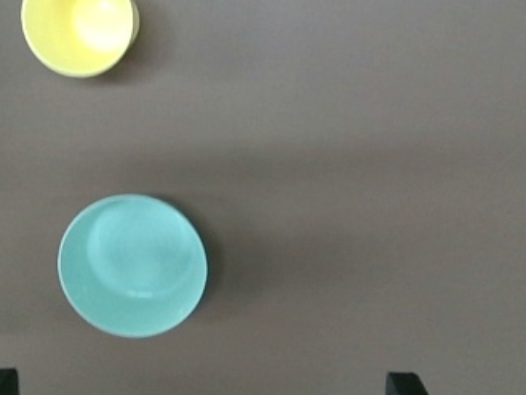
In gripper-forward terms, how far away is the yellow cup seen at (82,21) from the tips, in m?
0.342

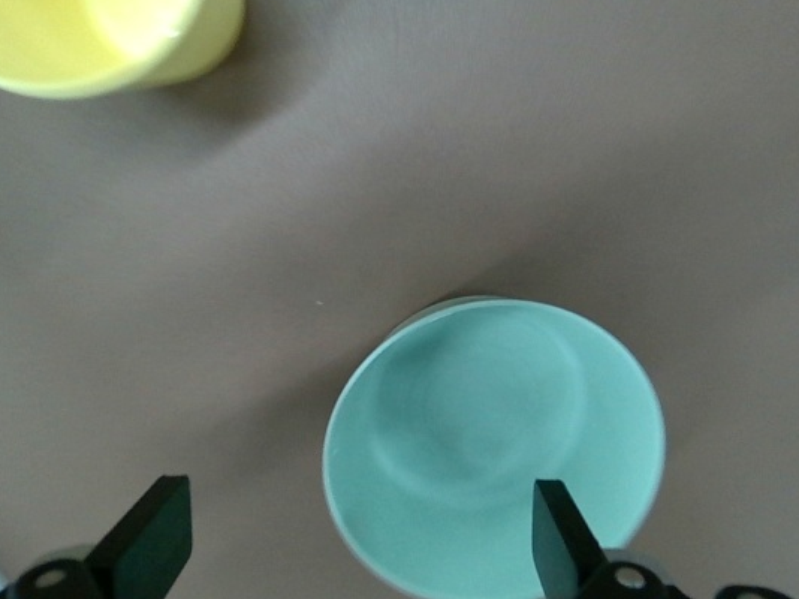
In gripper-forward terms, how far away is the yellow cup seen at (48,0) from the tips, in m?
0.021

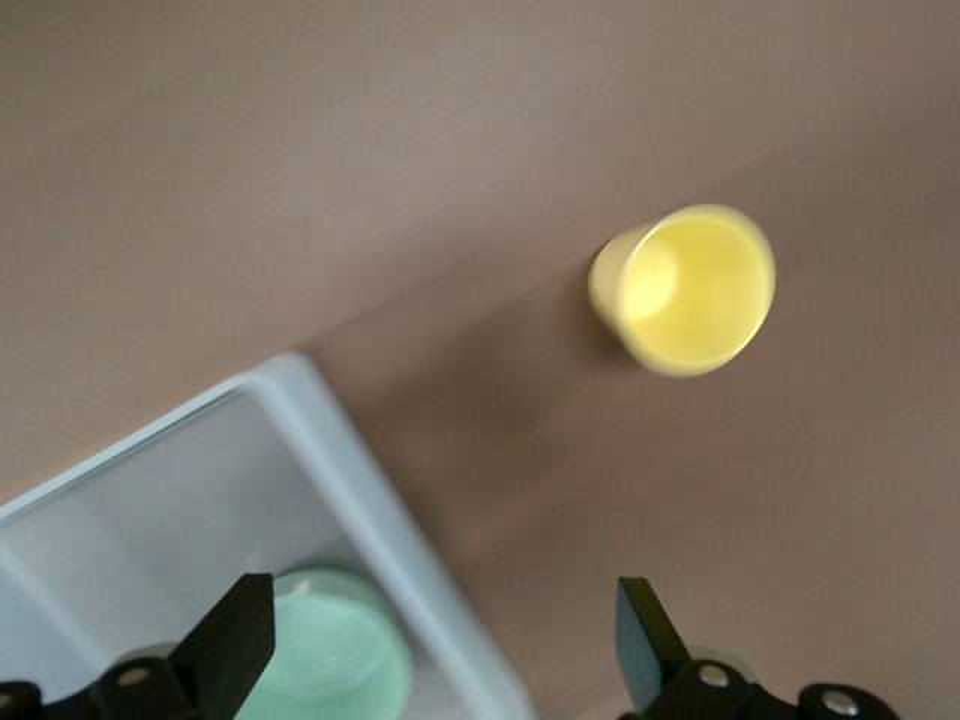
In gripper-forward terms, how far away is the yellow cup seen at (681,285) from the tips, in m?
0.186

